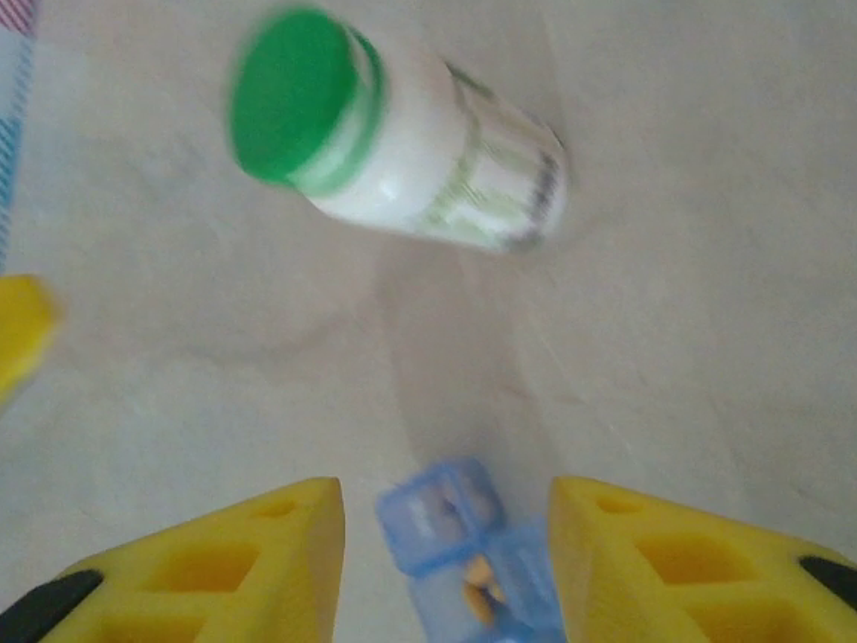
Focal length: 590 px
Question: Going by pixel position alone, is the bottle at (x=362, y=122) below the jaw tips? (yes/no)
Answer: no

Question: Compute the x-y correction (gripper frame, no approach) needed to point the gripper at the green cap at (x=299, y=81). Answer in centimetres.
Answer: left 3.2 cm; up 5.7 cm

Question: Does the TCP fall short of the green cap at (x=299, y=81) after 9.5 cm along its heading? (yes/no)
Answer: no

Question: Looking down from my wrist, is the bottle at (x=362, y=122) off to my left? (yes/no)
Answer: yes

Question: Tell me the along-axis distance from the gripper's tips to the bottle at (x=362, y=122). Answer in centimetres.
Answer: 6.2 cm

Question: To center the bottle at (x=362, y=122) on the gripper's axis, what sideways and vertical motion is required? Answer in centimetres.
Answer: left 1.9 cm; up 4.9 cm

